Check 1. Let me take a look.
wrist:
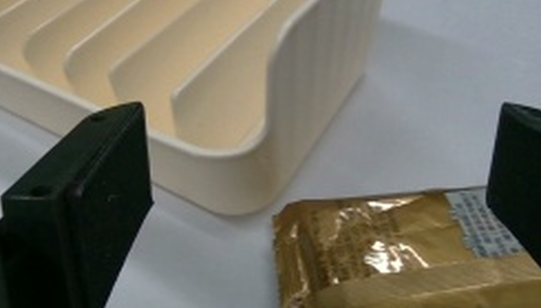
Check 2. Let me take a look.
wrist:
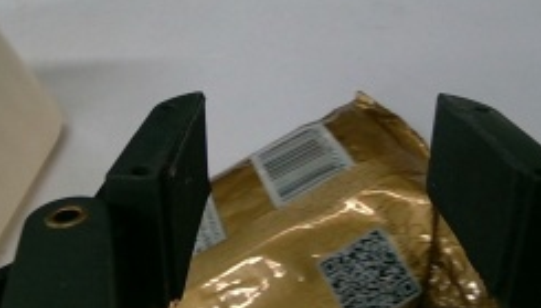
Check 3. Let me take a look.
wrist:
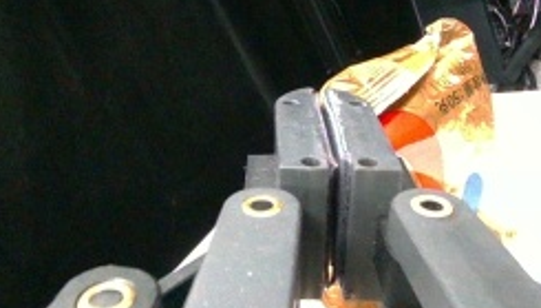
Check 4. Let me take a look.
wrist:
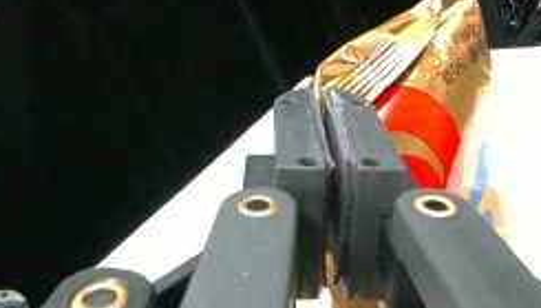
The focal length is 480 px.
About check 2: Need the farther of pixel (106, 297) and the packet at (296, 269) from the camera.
Of pixel (106, 297) and the packet at (296, 269), the one with the larger depth is the packet at (296, 269).
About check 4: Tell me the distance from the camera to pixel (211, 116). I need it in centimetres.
In camera coordinates, pixel (211, 116) has a depth of 124.4cm.
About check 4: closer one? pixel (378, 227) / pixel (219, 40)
Depth-wise, of pixel (378, 227) and pixel (219, 40), the nearer is pixel (378, 227).
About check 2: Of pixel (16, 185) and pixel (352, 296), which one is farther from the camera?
For pixel (352, 296) versus pixel (16, 185), the deeper object is pixel (16, 185).
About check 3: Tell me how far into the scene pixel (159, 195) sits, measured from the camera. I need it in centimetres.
The camera's distance to pixel (159, 195) comes out to 116.1cm.
